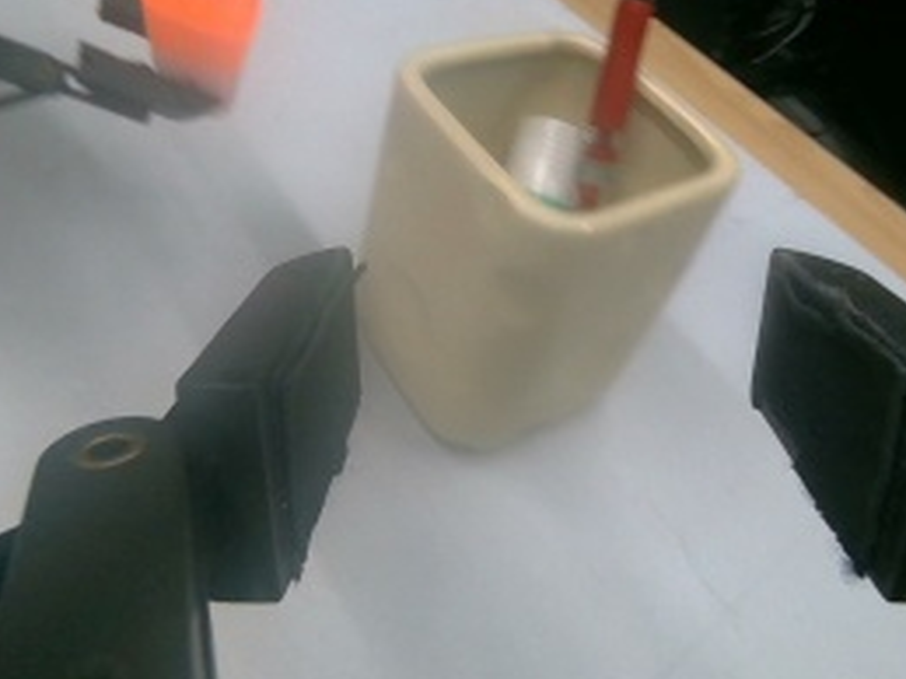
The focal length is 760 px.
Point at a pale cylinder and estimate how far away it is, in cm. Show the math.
Pixel: (550, 159)
Opposite edges: (511, 147), (578, 169)
Span in pixels = sqrt((578 - 511)^2 + (169 - 147)^2) = 71 px
Real span ≈ 2.3 cm
Depth = focal length * real span / span in pixels = 760 * 2.3 / 71 = 24.6 cm
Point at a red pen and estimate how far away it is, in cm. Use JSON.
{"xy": [613, 75], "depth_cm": 22.6}
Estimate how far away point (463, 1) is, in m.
0.468
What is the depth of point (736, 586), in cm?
24.8
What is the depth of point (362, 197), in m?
0.327
